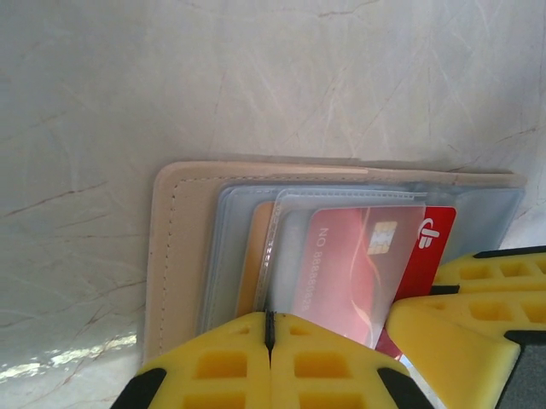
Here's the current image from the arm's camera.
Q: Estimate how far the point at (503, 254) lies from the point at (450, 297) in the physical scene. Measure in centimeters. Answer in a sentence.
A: Taking depth into account, the point at (450, 297) and the point at (503, 254) are 3.5 cm apart.
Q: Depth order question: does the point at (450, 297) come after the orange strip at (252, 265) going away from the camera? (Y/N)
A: Y.
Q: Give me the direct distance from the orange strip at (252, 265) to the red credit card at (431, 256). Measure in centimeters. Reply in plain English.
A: Straight-line distance, the orange strip at (252, 265) to the red credit card at (431, 256): 6.3 cm.
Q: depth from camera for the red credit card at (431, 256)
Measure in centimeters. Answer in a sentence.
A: The estimated depth of the red credit card at (431, 256) from the camera is 11.0 cm.
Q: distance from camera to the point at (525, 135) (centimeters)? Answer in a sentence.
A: The camera is separated from the point at (525, 135) by 13.6 cm.
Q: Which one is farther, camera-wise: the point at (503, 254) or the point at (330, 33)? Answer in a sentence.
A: Measured from the camera, the farther of the point at (503, 254) and the point at (330, 33) is the point at (503, 254).
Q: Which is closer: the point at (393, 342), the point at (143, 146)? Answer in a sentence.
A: The nearer to the camera, of the point at (393, 342) and the point at (143, 146), is the point at (143, 146).
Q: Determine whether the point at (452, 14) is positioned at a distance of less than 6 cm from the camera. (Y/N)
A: N.
